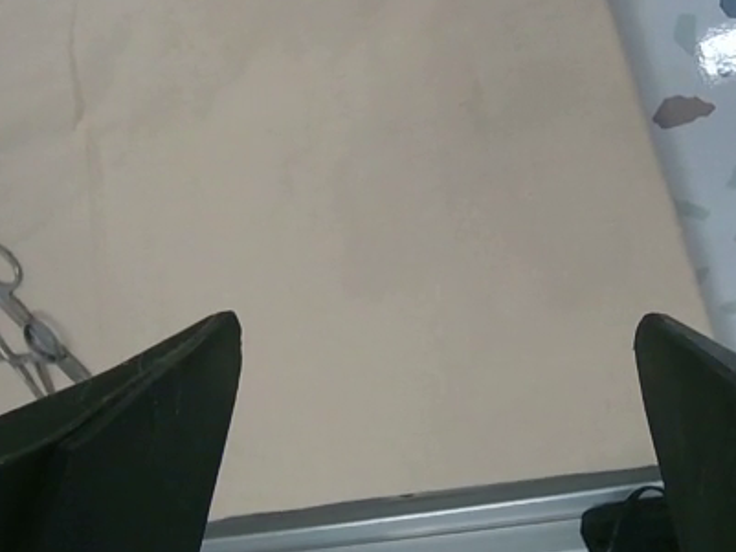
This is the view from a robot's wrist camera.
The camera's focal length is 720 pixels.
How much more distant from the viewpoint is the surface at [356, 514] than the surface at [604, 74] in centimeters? 16.7 centimetres
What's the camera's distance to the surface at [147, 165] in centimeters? 33.3 centimetres
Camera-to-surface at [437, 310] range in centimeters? 32.5 centimetres
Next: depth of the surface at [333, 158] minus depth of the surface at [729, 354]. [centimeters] 18.8 centimetres
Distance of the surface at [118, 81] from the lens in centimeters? 31.4 centimetres
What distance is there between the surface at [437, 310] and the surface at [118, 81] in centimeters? 16.9 centimetres
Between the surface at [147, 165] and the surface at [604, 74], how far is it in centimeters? 20.2 centimetres
